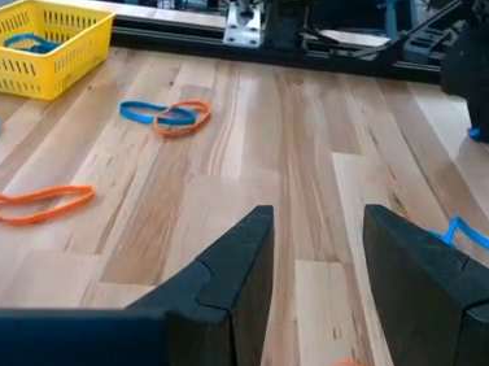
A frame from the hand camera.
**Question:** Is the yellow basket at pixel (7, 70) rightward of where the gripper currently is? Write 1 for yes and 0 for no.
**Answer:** 0

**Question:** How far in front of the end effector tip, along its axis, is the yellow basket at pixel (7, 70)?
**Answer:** around 0.309 m

